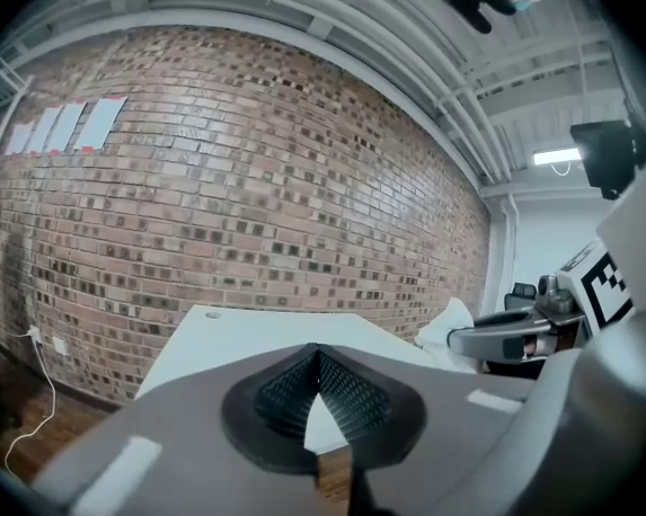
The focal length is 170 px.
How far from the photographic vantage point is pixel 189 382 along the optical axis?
0.164 feet

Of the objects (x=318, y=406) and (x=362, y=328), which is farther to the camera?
(x=362, y=328)

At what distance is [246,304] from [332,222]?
557 mm

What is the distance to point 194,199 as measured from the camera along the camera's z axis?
0.551m

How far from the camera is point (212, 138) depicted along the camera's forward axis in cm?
55.3

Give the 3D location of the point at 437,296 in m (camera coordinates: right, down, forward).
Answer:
(1.070, 0.357, 1.397)

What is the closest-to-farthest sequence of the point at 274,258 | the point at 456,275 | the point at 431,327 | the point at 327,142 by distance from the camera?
the point at 431,327, the point at 274,258, the point at 327,142, the point at 456,275

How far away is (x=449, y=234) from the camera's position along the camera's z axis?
4.737 ft

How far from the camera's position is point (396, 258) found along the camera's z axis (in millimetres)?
1074

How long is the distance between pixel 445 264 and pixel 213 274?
1810 mm

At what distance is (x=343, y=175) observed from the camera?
855 millimetres

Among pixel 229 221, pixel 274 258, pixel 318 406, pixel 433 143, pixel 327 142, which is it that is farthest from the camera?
pixel 433 143

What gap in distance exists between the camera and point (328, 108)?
31.20 inches

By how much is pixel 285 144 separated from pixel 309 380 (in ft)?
2.893

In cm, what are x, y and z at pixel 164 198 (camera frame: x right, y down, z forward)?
(-61.9, -23.7, 49.2)

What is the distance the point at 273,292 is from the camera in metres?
0.723

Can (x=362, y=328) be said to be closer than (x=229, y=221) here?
No

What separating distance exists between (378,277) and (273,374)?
1008 mm

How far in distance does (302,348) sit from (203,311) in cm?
62.4

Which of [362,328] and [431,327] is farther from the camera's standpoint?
[362,328]

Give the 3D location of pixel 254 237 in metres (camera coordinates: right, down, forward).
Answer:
(-0.287, -0.088, 0.674)

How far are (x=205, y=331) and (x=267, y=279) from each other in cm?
34.1

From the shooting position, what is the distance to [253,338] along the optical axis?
45.6cm
